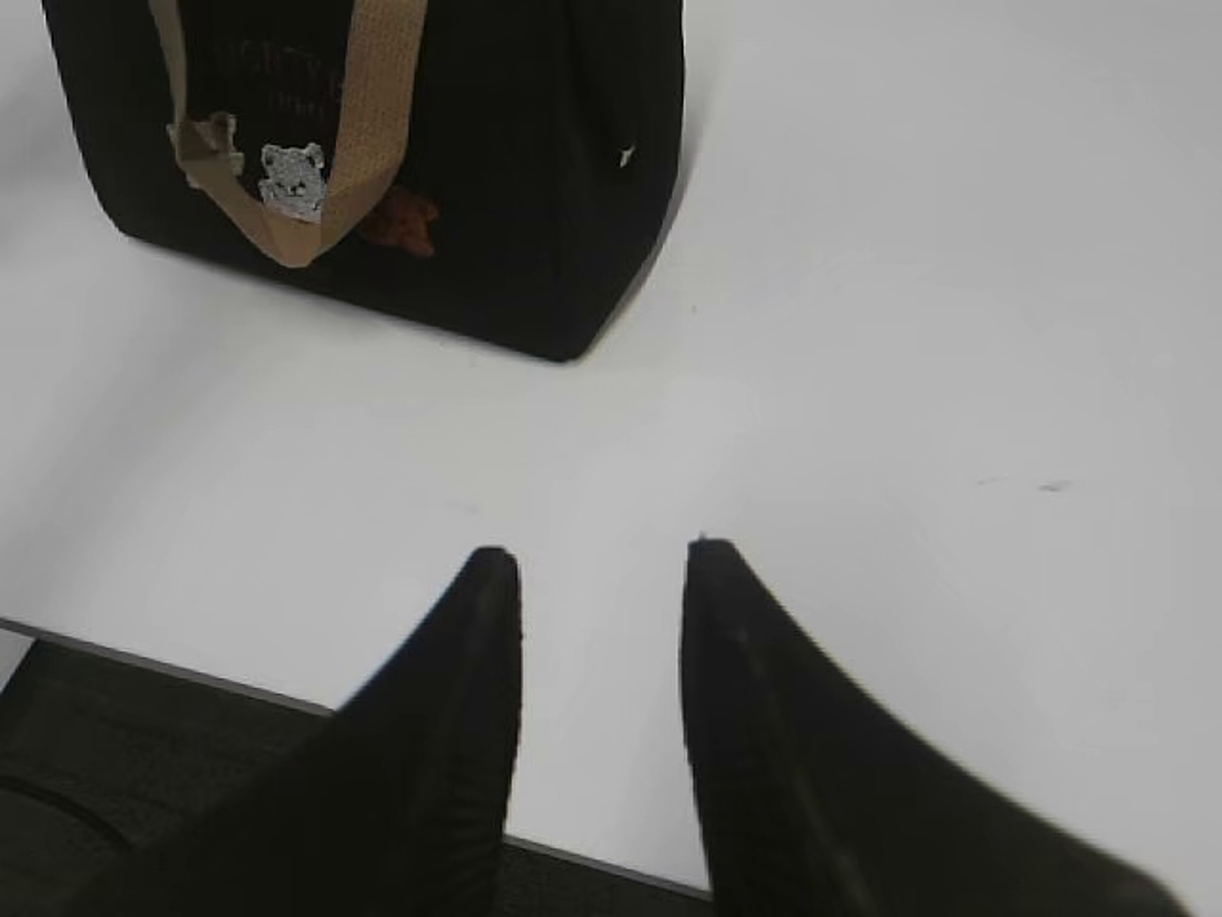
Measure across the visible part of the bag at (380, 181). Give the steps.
Physical size ≈ 28.2 cm
Opposite edges: (90, 181), (678, 181)
Apparent size = 678 − 90 = 588 px
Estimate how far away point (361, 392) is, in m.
0.42
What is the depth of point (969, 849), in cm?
6.2
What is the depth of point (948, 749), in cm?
32.6
